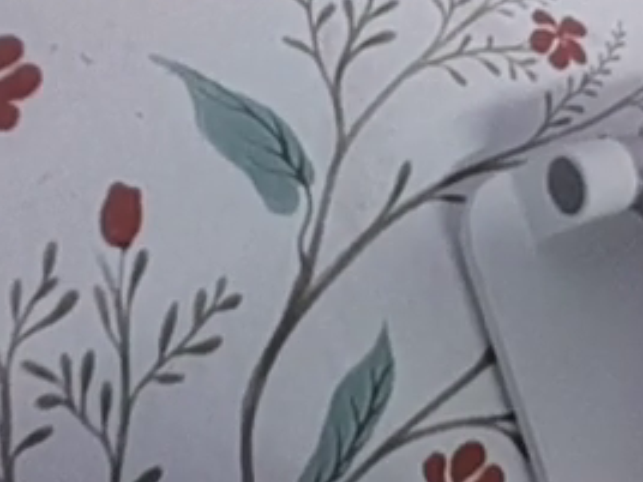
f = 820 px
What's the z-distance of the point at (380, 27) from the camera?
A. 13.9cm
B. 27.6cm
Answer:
A
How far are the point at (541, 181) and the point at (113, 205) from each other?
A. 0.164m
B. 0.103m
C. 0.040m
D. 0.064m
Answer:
D
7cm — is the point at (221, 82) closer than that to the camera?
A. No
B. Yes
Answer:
A
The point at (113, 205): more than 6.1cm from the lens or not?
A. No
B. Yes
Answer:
B
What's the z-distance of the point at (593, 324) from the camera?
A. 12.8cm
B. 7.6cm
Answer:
A
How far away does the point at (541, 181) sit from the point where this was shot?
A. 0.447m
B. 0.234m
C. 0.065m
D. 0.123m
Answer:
D
